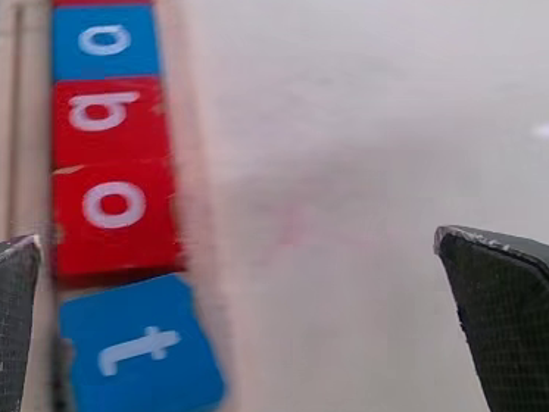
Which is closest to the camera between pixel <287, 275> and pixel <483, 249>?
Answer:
Pixel <483, 249>.
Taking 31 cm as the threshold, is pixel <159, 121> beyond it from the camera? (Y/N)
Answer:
N.
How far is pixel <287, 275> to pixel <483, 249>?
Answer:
~6.8 cm.
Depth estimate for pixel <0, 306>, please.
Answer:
~7.6 cm.
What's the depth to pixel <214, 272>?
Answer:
~14.9 cm.
